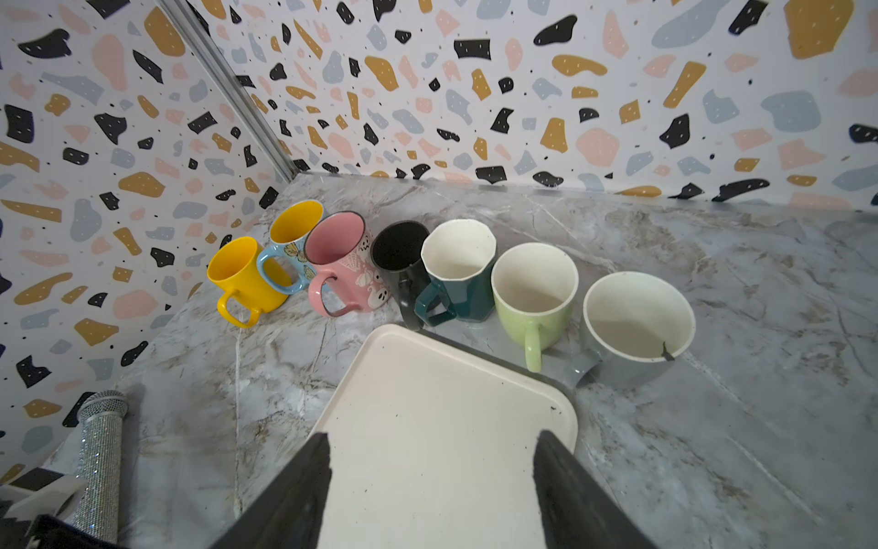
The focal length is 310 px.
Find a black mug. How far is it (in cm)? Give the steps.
Position in the image: (398, 243)
Endpoints: (399, 221), (402, 316)
Apparent size = sqrt((402 - 399)**2 + (316 - 221)**2) = 95 px
Physical size ~ 12.3 cm
Depth = focal length * physical size / apparent size = 310 * 12.3 / 95 = 40.1 cm
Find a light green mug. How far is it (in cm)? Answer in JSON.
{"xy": [535, 277], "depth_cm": 34.5}
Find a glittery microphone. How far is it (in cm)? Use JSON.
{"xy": [102, 412], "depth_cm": 43.4}
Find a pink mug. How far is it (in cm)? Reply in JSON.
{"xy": [339, 241], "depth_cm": 44.4}
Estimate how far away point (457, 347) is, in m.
0.40
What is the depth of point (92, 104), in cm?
49.4
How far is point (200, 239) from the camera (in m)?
0.66
